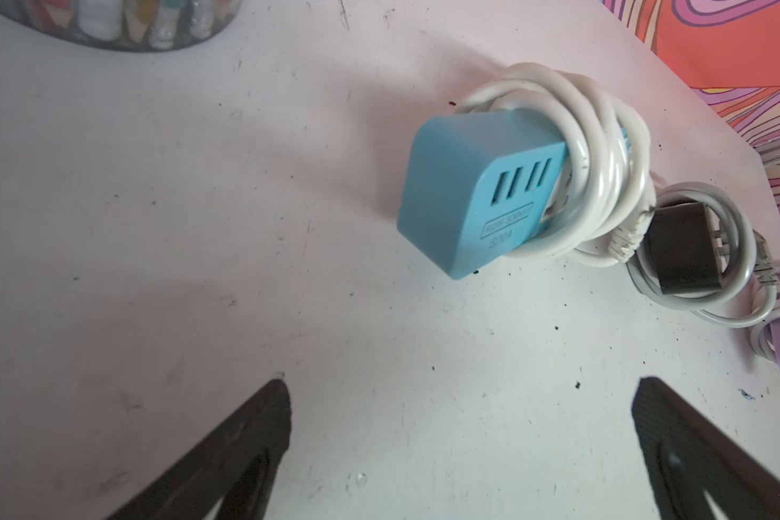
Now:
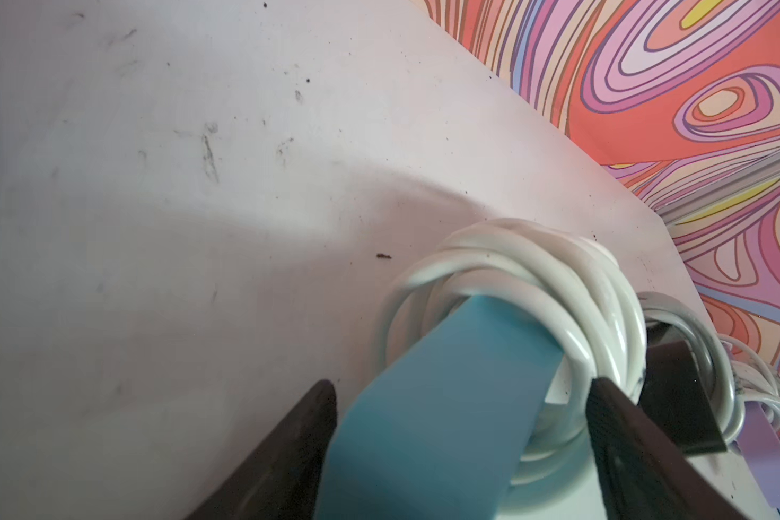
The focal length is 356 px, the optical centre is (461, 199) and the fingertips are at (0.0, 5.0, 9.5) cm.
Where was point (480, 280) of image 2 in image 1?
[515, 97]
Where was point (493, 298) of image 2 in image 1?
[523, 109]
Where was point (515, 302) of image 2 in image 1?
[537, 109]
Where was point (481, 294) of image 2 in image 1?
[515, 108]
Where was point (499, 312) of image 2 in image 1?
[526, 118]
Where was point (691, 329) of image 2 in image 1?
[723, 209]
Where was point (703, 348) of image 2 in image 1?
[733, 228]
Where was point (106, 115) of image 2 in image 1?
out of view
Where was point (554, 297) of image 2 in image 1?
[565, 107]
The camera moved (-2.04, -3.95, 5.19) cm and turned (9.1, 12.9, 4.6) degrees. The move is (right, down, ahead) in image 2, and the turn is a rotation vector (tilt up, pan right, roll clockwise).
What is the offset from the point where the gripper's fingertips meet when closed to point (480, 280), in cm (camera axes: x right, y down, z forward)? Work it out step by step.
Same point in image 1: (515, 97)
Lens distortion: small, but non-square pixels can throw off triangulation
Depth ≈ 11.0 cm
Right of the camera = (x − centre x) × depth ÷ focal length = (480 − 461) × 11.0 ÷ 356 = 0.6 cm
Down from the camera = (y − centre y) × depth ÷ focal length = (280 − 199) × 11.0 ÷ 356 = 2.5 cm
Offset = (right, down, depth) − fingertips = (0.6, 2.5, 11.0) − (0.0, 5.0, 9.5) = (0.6, -2.5, 1.5) cm
If I closed now, would that point be between the fingertips? no
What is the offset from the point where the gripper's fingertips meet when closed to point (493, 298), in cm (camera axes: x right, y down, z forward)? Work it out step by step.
Same point in image 1: (523, 109)
Lens distortion: small, but non-square pixels can throw off triangulation
Depth ≈ 11.1 cm
Right of the camera ≈ 1.0 cm
Down from the camera ≈ 2.9 cm
Offset = (right, down, depth) − fingertips = (1.0, 2.9, 11.1) − (0.0, 5.0, 9.5) = (1.0, -2.1, 1.6) cm
If I closed now, would that point be between the fingertips? no
